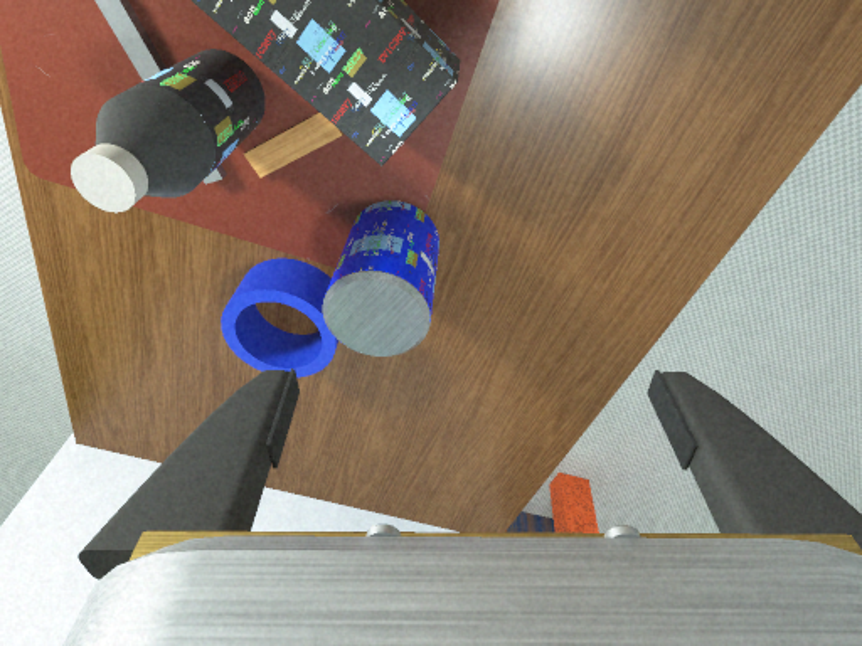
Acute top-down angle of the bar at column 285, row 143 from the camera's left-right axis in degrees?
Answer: 27°
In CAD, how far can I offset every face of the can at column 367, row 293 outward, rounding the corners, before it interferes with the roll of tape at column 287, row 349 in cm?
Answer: 3.7 centimetres
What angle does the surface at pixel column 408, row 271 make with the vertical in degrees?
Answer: 1°
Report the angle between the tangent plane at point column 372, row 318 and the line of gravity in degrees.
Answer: 90°
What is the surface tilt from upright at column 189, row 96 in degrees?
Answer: 0°
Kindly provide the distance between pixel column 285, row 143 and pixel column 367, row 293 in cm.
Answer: 14.2 centimetres
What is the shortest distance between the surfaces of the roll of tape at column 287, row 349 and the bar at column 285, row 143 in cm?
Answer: 7.6 centimetres
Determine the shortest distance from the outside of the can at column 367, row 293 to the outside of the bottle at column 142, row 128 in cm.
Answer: 9.7 centimetres
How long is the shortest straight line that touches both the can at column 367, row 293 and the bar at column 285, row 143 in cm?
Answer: 5.6 centimetres
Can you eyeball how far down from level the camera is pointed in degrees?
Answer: 51°
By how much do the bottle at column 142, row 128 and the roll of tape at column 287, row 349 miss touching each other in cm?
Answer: 10.8 centimetres
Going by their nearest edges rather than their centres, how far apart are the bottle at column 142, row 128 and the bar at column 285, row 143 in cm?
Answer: 1.1 centimetres
